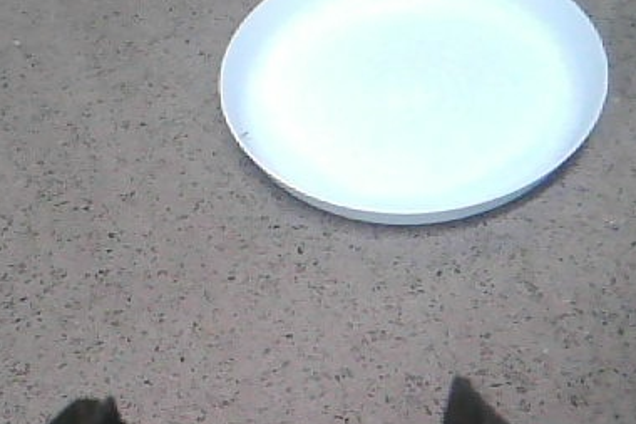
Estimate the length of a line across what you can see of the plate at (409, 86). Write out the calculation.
Actual span: about 18.1 cm
Opposite edges: (220, 87), (606, 87)
Span in pixels = 606 - 220 = 386 px
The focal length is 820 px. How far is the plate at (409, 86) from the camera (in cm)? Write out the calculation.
Depth = focal length * actual span / span in pixels = 820 * 18.1 / 386 = 38.5 cm
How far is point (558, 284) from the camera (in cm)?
34.1
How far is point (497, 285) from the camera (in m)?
0.343
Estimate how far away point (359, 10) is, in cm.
44.5
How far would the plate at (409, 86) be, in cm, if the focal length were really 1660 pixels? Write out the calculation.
Depth = focal length * actual span / span in pixels = 1660 * 18.1 / 386 = 77.8 cm
